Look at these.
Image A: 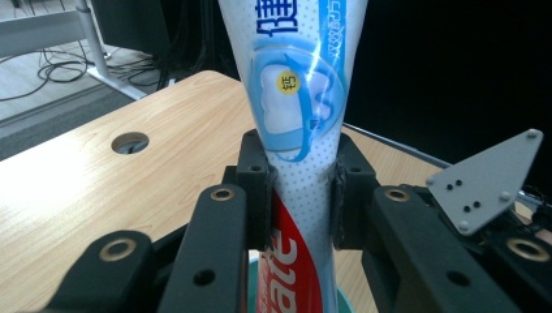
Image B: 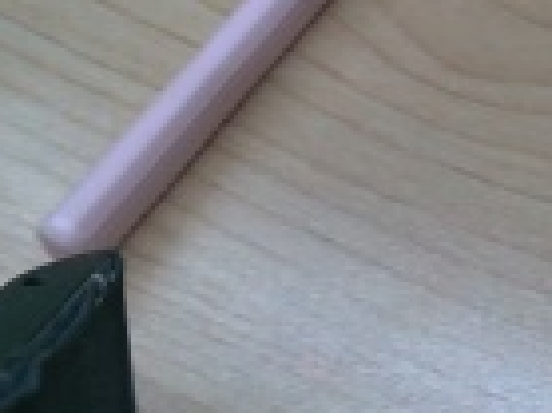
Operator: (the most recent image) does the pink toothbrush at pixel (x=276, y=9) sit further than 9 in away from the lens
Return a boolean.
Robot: False
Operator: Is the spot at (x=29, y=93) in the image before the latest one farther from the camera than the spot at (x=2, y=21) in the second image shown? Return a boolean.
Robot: True
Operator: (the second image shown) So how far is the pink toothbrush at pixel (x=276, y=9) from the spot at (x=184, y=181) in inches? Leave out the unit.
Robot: 1.2
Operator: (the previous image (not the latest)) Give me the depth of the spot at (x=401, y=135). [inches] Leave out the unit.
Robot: 25.7
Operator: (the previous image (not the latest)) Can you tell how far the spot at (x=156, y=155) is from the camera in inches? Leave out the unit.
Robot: 15.1
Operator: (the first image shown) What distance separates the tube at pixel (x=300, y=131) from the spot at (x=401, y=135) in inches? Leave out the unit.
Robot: 25.1
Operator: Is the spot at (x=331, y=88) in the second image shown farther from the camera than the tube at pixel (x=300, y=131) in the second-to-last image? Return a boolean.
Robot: True
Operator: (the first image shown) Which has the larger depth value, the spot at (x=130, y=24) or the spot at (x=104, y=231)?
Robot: spot at (x=130, y=24)
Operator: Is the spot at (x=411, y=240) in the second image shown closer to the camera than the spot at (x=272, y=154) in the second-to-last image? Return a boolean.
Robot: False
